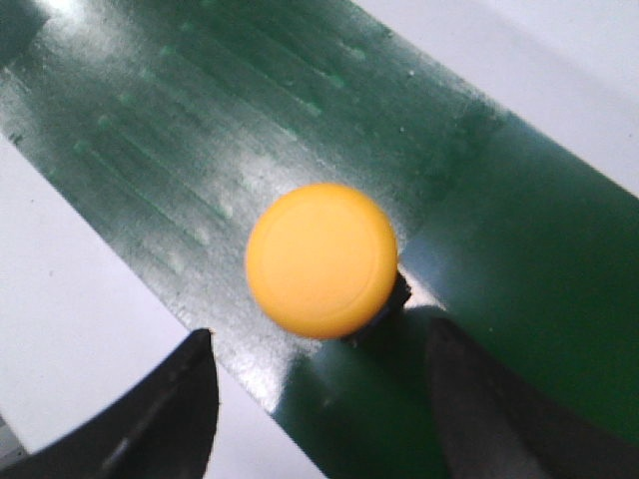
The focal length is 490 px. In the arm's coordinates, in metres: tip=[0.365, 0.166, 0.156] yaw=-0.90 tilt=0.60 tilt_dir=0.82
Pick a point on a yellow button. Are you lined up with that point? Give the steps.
Yellow button: pixel (322, 246)
Where the gripper would land if lowered straight down: (347, 356)
Gap right in the image ~ -0.001 m
Gap up in the image ~ 0.029 m
Image right, in the arm's axes = (cos(yaw), sin(yaw)) = (cos(-0.90), sin(-0.90)) = (0.622, -0.783)
Image up, in the arm's axes = (-sin(yaw), cos(yaw)) = (0.783, 0.622)
Move = gap right * image right + gap up * image up = -0.001 * (0.622, -0.783) + 0.029 * (0.783, 0.622) = (0.022, 0.019) m
Target = tip + move = (0.365, 0.166) + (0.022, 0.019) = (0.387, 0.185) m
Length of the move = sqrt(0.022**2 + 0.019**2) = 0.029 m
Lined up (within 0.02 m)? 0.029 >= 0.02, so no
